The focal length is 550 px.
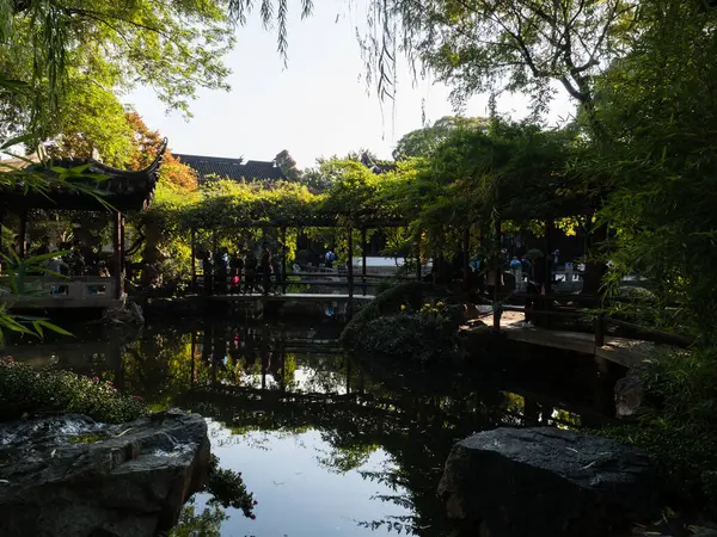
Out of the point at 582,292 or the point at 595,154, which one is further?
the point at 582,292

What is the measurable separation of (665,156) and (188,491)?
3.97 meters

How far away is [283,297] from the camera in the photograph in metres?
14.2

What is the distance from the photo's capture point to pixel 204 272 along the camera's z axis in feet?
49.5

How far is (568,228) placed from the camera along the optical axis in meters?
11.5

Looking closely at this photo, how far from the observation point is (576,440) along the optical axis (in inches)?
157

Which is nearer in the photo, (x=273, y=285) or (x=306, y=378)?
(x=306, y=378)

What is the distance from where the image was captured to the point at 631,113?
10.2ft

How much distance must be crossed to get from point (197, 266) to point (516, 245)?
964cm

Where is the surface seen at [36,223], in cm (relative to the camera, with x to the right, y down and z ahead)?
(-899, -125, 1547)

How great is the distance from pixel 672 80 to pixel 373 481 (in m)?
3.74

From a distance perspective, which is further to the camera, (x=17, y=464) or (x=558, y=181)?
(x=558, y=181)

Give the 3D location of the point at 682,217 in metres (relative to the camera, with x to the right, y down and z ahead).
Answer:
(1.62, -0.25, 2.77)

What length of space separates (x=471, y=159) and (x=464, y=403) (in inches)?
141

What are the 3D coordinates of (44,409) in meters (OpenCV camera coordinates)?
(-2.71, 1.22, 4.79)

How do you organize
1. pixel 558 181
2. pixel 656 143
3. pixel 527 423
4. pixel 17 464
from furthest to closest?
pixel 558 181, pixel 527 423, pixel 17 464, pixel 656 143

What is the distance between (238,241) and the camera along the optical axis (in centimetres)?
1608

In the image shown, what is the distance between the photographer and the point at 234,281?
15.3m

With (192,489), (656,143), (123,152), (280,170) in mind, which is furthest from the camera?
(280,170)

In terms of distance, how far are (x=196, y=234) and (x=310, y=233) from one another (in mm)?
3275

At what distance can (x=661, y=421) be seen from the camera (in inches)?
143

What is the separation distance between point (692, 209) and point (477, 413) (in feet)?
14.6

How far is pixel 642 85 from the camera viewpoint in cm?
321
